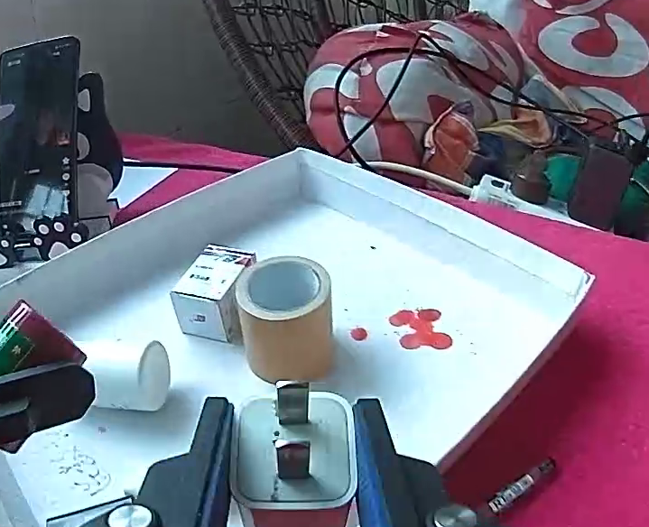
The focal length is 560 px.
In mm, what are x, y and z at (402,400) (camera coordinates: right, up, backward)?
(39, -69, -272)

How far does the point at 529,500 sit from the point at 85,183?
0.369 m

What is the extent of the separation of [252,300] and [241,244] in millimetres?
125

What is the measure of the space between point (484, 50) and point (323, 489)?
618 millimetres

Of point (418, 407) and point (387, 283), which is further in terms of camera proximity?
point (387, 283)

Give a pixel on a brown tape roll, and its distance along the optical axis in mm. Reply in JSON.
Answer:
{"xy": [284, 322], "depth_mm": 259}

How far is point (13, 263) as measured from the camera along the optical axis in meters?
0.371

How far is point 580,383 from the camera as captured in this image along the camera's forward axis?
272 mm

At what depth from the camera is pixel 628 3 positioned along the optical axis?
0.646 meters

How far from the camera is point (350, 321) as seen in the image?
32.3 centimetres

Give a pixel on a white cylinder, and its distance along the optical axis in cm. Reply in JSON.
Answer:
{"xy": [137, 376], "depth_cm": 25.3}

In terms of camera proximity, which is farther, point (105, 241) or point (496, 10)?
point (496, 10)

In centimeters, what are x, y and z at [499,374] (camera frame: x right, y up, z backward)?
(9.4, -5.8, -28.2)

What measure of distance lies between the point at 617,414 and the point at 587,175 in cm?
21.3

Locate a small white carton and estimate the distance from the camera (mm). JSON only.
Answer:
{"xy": [208, 295], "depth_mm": 297}

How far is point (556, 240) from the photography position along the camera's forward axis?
0.383 meters

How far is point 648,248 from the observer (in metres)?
0.367

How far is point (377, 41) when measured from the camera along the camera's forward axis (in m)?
0.521

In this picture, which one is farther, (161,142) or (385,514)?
(161,142)

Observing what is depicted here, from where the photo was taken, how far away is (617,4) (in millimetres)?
651
